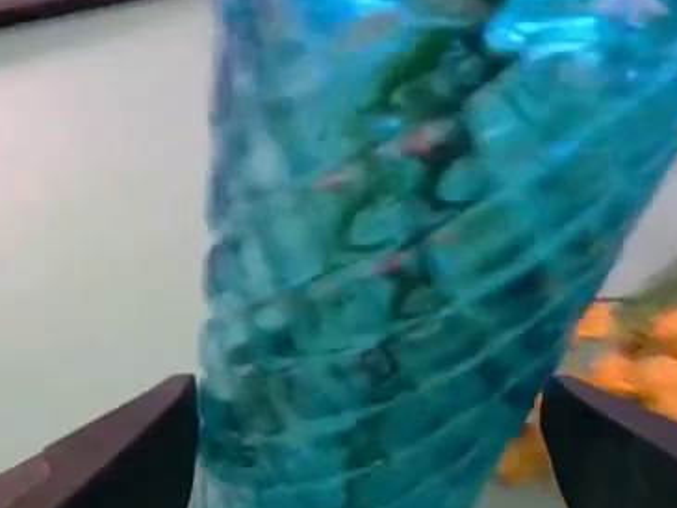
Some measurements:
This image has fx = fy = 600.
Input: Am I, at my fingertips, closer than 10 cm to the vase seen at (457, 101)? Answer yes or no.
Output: Yes.
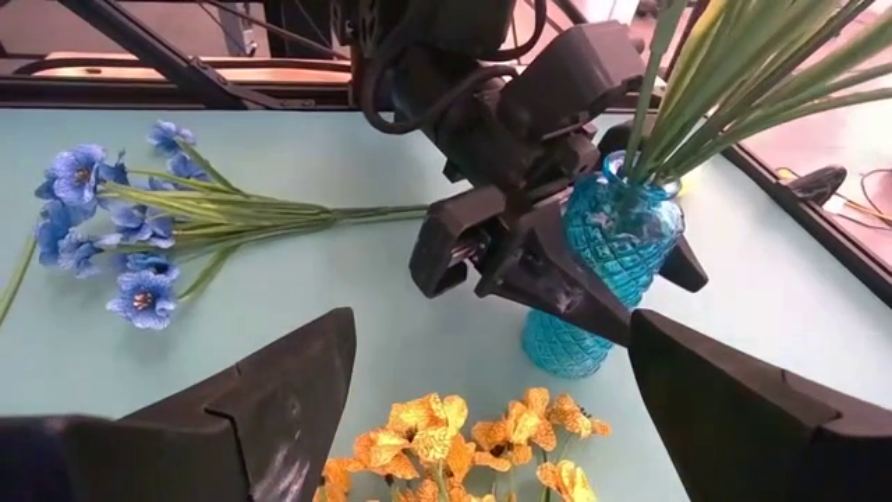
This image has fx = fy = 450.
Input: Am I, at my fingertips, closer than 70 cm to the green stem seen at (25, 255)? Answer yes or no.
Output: Yes.
